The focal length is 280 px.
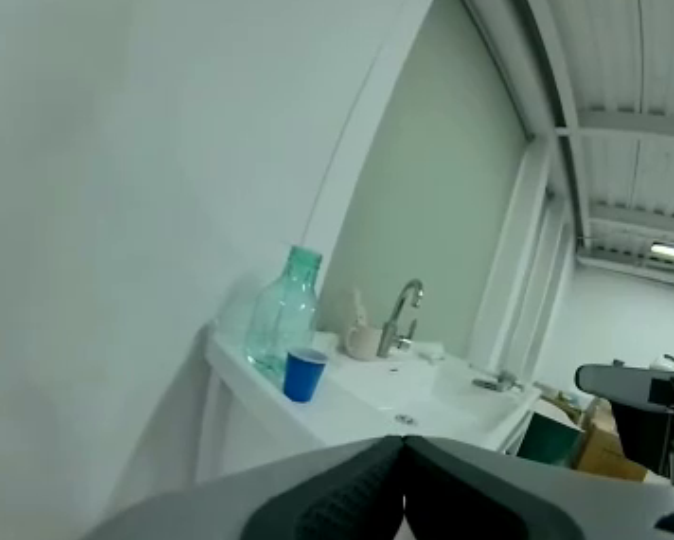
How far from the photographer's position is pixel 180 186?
0.498 metres

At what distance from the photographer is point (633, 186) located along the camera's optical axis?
1937mm

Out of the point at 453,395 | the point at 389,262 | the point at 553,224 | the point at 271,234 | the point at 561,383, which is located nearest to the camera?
the point at 271,234

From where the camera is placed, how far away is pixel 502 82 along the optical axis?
1427 millimetres

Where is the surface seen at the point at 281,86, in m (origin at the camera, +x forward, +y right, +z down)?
(0.562, -0.128, -0.383)

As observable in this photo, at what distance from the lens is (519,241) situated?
1795 mm

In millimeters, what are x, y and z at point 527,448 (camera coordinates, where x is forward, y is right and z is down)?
(1041, 907, 886)

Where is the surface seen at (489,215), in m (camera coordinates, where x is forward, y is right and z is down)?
(1.633, 0.951, -0.369)

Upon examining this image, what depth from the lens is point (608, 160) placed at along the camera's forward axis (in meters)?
1.859

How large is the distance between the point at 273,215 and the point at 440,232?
2.942ft

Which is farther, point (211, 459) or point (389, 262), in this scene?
point (389, 262)

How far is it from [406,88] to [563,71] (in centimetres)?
129.7

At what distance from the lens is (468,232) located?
147.5 centimetres

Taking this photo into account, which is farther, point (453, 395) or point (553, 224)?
point (553, 224)

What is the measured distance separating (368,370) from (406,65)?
1045 millimetres

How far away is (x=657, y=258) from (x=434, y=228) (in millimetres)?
3961

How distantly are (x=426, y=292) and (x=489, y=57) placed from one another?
1.390 m

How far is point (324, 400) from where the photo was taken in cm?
48.9

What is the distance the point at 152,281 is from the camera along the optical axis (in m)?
0.497

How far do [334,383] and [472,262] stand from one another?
1.337m

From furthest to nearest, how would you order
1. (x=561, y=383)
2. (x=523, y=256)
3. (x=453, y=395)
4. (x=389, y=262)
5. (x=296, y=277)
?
(x=561, y=383) → (x=523, y=256) → (x=389, y=262) → (x=453, y=395) → (x=296, y=277)

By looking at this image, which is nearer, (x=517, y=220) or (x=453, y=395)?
(x=453, y=395)

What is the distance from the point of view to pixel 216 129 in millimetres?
513
